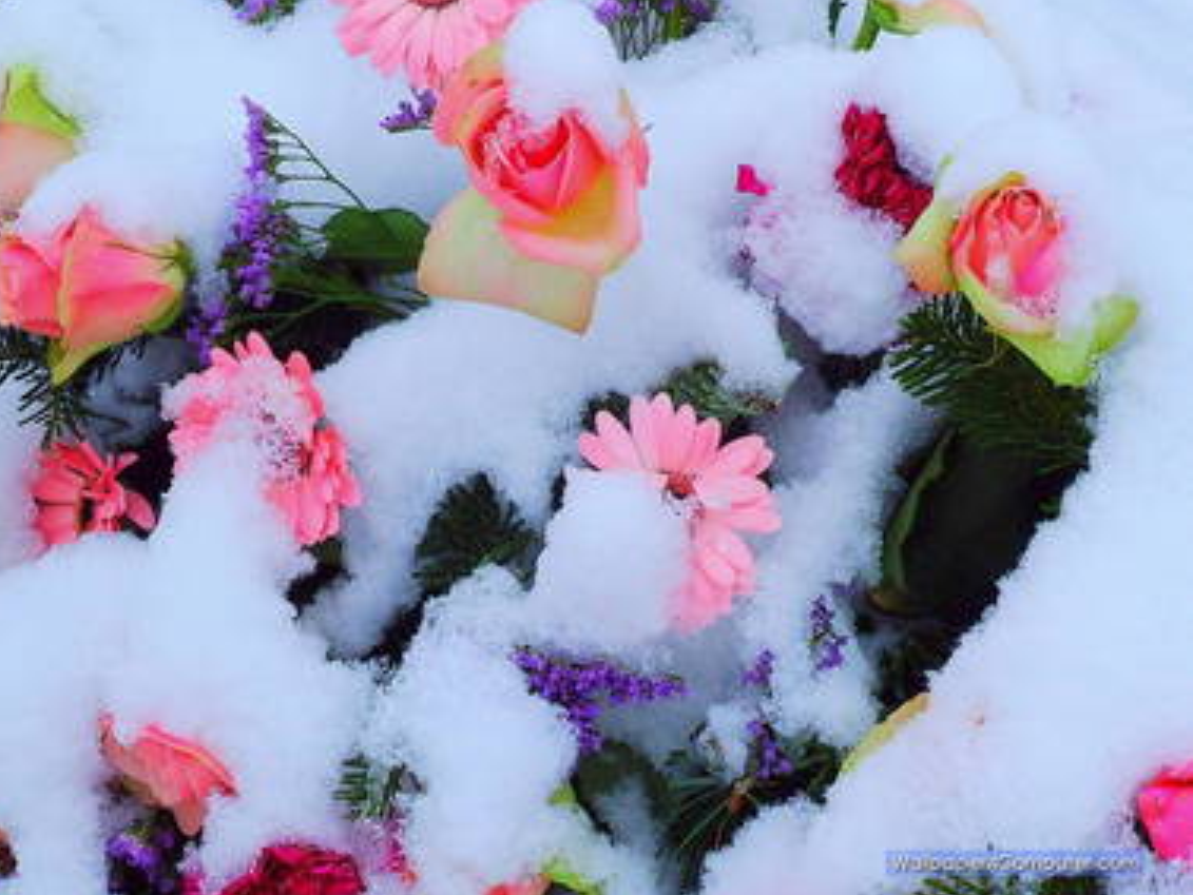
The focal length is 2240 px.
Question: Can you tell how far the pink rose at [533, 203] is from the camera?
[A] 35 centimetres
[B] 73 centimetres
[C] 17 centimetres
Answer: B

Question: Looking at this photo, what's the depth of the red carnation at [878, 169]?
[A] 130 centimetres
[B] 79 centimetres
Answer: B

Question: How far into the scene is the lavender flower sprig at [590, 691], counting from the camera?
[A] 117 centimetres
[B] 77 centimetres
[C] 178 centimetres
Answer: B

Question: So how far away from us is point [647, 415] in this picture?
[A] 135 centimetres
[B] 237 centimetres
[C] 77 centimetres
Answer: C

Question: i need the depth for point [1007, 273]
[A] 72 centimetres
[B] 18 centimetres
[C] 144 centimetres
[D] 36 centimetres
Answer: A

